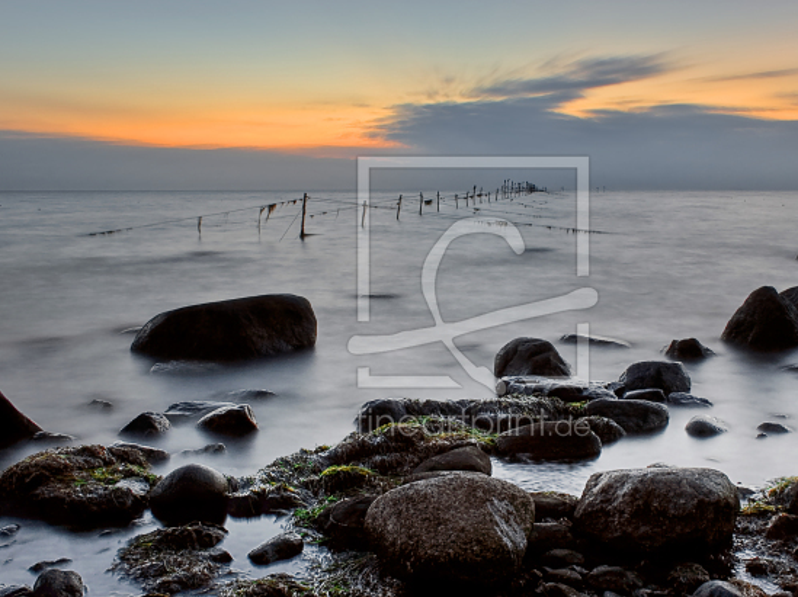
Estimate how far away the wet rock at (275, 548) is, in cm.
459.0
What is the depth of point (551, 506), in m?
4.945
